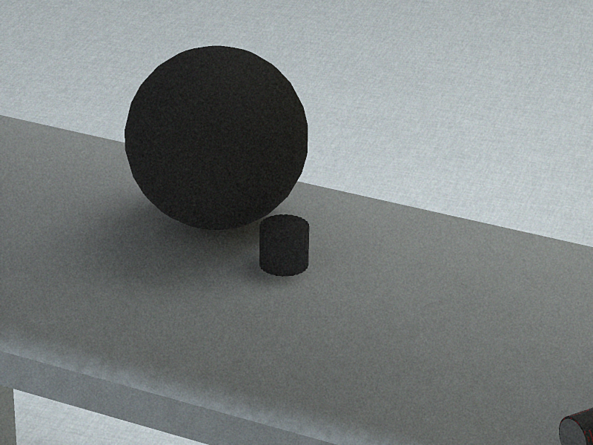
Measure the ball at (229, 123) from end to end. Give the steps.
Actual size ≈ 6.5 cm
Endpoints: (151, 202), (281, 72)
Apparent size = √((281 - 151)² + (202 - 72)²) = 184 px
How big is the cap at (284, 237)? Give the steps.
Actual size ≈ 2.2 cm
Endpoints: (284, 214), (284, 275)
Apparent size = 275 - 214 = 61 px
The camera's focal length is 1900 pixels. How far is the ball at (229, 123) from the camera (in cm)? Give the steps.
Depth = focal length × actual size / apparent size = 1900 × 6.5 / 184 = 67.1 cm
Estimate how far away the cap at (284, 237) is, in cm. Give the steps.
Depth = focal length × actual size / apparent size = 1900 × 2.2 / 61 = 68.5 cm
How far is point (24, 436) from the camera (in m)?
0.995
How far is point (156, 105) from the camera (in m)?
0.665
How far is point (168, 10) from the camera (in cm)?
155.9
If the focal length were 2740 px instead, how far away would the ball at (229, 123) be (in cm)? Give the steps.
Depth = focal length × actual size / apparent size = 2740 × 6.5 / 184 = 96.8 cm
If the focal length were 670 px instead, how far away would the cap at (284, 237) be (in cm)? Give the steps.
Depth = focal length × actual size / apparent size = 670 × 2.2 / 61 = 24.2 cm
